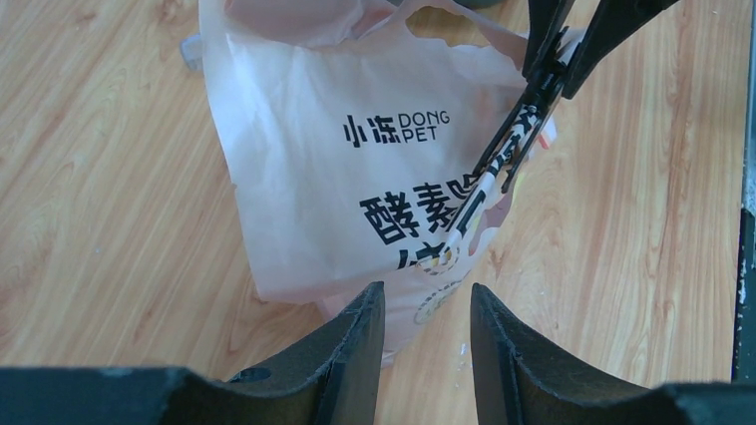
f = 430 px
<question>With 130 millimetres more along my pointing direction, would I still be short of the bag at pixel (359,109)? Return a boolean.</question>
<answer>False</answer>
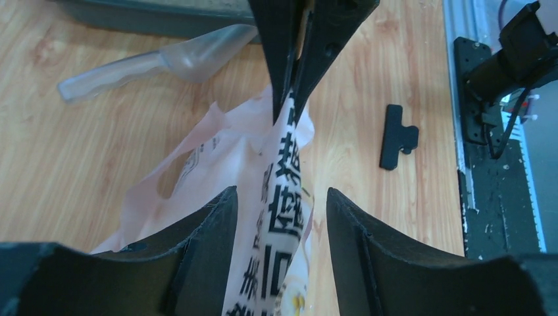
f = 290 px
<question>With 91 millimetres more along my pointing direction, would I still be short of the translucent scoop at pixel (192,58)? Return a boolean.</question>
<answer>True</answer>
